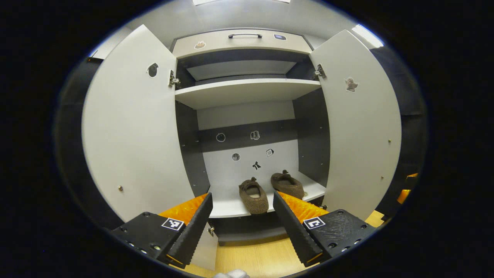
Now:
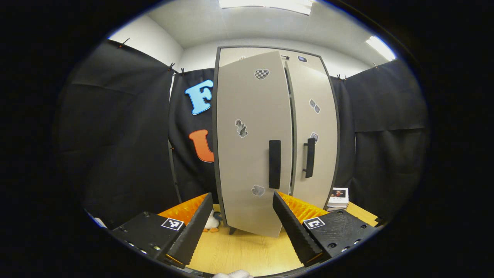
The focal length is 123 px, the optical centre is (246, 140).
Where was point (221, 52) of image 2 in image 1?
[177, 42]
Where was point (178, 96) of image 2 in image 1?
hidden
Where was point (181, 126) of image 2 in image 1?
hidden
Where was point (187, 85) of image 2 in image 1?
hidden
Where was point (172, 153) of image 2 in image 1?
hidden
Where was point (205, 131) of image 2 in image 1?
hidden
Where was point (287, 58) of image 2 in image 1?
[259, 36]
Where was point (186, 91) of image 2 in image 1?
hidden
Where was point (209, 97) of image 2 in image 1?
hidden
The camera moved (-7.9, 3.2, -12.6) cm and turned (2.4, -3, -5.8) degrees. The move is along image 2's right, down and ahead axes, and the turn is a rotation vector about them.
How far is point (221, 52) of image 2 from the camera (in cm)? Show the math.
Same point in image 1: (177, 42)
Lens distortion: too large to triangulate
Estimated depth ≈ 38.6 cm
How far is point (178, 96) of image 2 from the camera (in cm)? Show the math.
Same point in image 1: hidden, so can't triangulate
Estimated depth ≈ 84.5 cm
